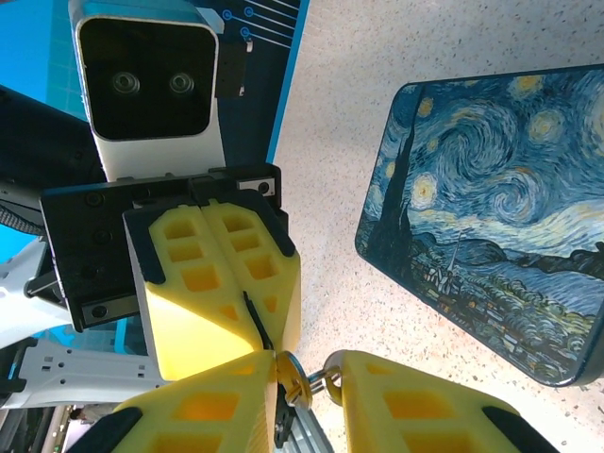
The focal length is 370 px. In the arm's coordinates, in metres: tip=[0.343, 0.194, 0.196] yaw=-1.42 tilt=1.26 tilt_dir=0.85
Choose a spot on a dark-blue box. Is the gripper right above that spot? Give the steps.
Dark-blue box: pixel (491, 218)
Where the gripper would land: (571, 365)
Offset right in the image ≈ -0.020 m
Offset up in the image ≈ 0.068 m
Image right, in the arm's axes = (cos(yaw), sin(yaw)) = (cos(-1.42), sin(-1.42)) = (0.150, -0.989)
Image up, in the arm's axes = (-sin(yaw), cos(yaw)) = (0.989, 0.150)
Move = offset right * image right + offset up * image up = -0.020 * (0.150, -0.989) + 0.068 * (0.989, 0.150) = (0.064, 0.030) m
Goal = tip + move = (0.343, 0.194) + (0.064, 0.030) = (0.407, 0.224) m
Length of the move = sqrt(0.064^2 + 0.030^2) = 0.071 m
Lined up (within 0.02 m)? 0.071 >= 0.02, so no
